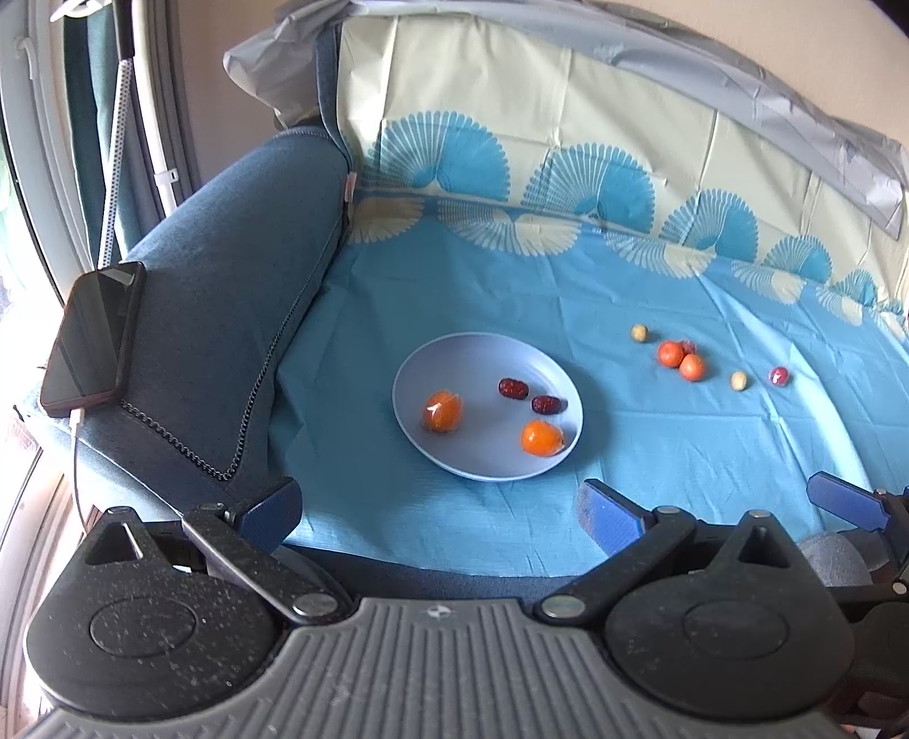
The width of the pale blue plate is 19.6 cm.
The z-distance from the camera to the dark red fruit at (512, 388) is 44.7 cm.
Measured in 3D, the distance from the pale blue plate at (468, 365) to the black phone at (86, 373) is 38.0 cm.
